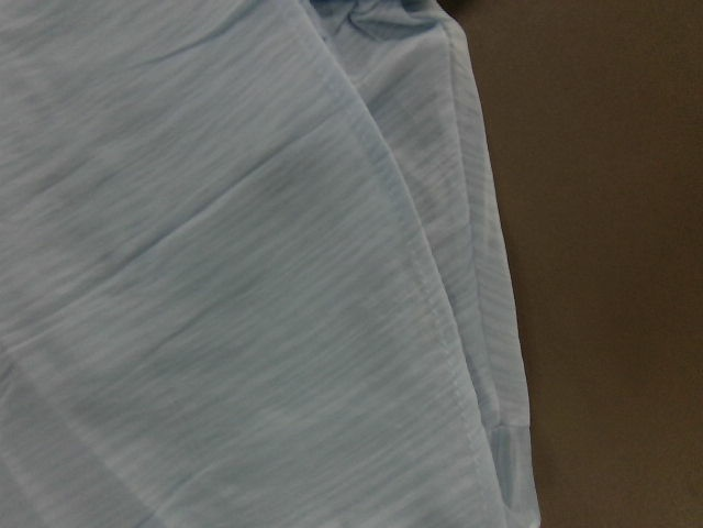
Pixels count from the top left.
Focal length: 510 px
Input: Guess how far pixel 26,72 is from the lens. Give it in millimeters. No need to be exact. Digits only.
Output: 193
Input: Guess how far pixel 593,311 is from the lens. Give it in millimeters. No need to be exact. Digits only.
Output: 182
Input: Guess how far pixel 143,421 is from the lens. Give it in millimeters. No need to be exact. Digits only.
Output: 188
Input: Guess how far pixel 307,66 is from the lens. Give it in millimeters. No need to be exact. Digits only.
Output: 189
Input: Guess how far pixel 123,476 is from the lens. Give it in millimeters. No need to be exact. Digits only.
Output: 187
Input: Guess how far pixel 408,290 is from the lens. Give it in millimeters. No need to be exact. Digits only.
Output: 185
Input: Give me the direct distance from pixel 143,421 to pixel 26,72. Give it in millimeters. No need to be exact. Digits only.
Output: 140
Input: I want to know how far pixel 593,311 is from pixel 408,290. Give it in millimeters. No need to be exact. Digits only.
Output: 67
